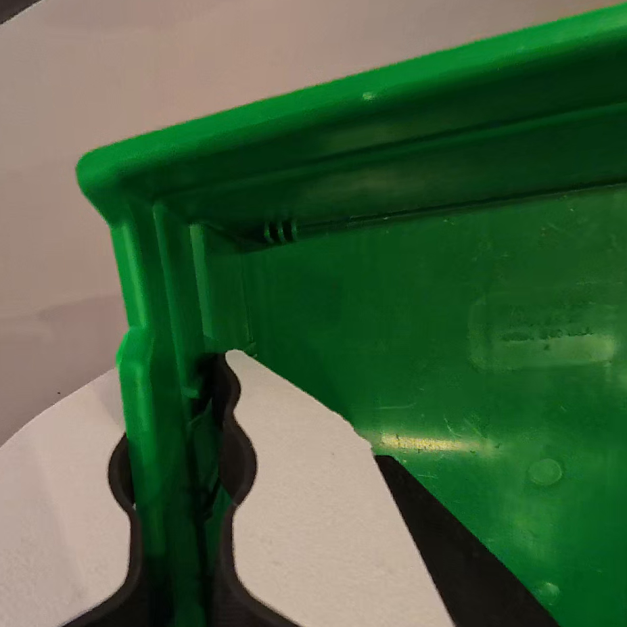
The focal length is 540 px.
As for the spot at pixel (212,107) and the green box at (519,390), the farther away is the spot at pixel (212,107).
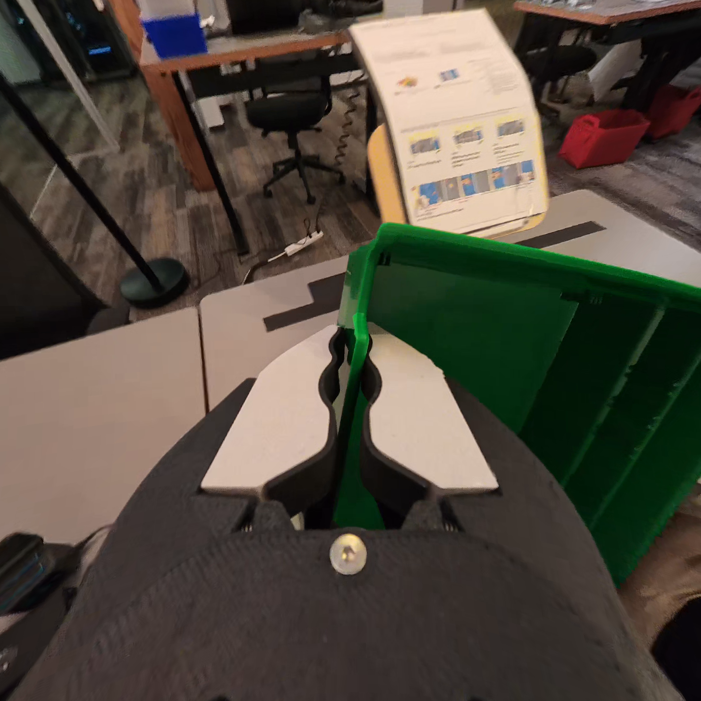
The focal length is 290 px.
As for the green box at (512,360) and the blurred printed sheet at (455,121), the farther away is the blurred printed sheet.
